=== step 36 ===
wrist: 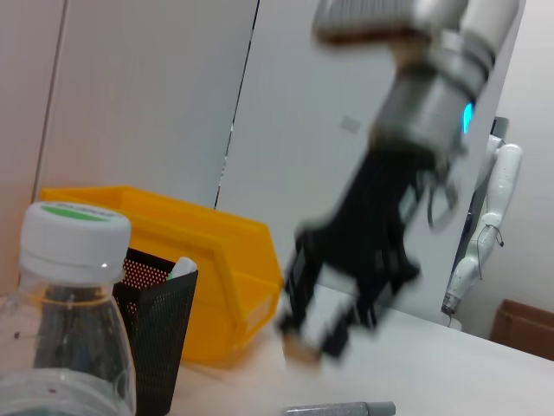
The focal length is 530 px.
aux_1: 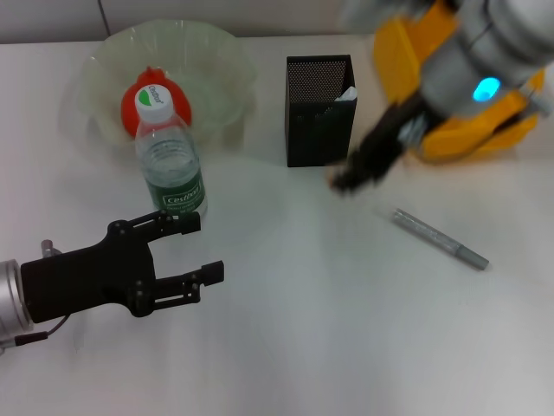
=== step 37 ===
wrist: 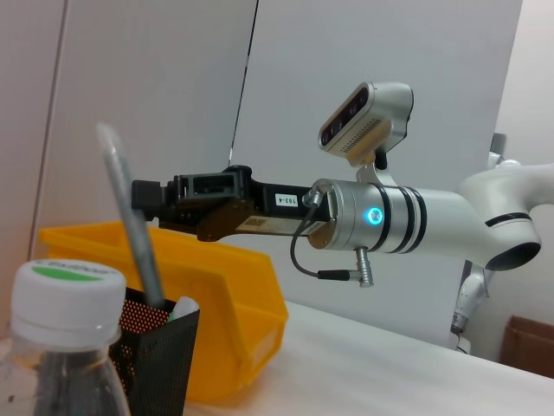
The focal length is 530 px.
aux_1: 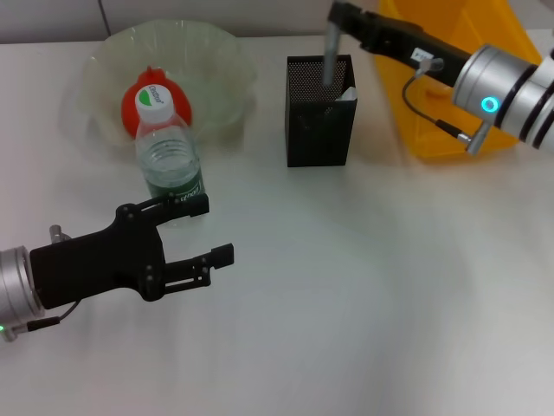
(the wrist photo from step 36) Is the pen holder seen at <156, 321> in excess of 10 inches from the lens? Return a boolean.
true
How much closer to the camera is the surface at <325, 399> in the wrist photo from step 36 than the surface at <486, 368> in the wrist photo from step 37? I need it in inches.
9.3 inches
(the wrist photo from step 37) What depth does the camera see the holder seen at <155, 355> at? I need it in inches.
about 12.7 inches
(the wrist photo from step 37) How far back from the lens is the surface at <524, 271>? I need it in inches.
about 97.9 inches
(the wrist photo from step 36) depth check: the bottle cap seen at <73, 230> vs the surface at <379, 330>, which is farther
the surface at <379, 330>
